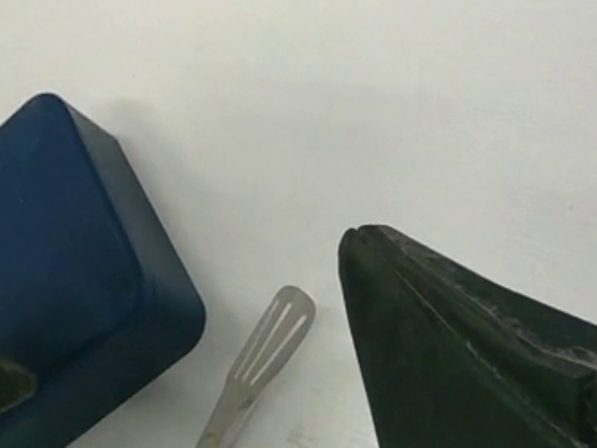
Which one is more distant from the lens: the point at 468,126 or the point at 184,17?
point at 184,17
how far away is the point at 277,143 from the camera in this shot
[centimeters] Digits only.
47.1
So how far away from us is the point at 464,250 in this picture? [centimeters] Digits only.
40.0
